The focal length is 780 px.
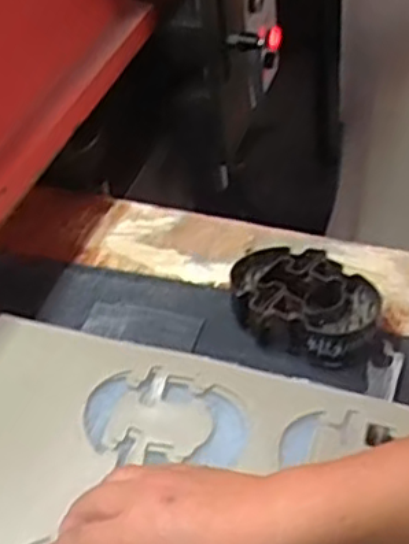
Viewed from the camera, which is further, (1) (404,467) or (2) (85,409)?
(2) (85,409)

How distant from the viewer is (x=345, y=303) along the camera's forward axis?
650 millimetres

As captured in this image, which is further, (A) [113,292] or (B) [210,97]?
(B) [210,97]

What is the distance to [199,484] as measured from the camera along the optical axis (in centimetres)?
45.3

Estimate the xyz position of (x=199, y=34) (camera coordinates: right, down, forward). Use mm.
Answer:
(-6, -280, 897)

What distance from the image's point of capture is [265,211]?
7.265 ft

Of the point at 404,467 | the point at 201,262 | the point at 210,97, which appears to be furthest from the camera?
the point at 210,97

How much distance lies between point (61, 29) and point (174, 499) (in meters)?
0.487

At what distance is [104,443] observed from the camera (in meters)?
0.568

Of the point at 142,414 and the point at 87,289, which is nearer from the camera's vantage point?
the point at 142,414

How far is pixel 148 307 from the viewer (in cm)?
70.5

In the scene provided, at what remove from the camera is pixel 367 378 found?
63.8cm

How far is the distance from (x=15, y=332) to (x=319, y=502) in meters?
0.319

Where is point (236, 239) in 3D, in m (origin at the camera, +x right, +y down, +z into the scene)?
(0.032, -0.033, 0.773)

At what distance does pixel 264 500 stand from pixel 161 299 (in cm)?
30.8

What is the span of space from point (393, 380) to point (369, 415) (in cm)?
7.1

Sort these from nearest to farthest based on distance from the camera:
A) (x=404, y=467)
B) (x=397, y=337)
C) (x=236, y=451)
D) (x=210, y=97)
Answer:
(x=404, y=467), (x=236, y=451), (x=397, y=337), (x=210, y=97)

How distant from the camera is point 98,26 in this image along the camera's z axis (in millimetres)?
811

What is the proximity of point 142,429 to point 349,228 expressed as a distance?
57.47 inches

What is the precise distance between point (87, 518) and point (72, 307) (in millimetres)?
272

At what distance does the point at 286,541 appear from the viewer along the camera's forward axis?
16.61 inches

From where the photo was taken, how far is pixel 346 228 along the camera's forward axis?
1.949 metres

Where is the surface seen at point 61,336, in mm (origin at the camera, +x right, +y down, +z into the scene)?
(-117, 52, 639)
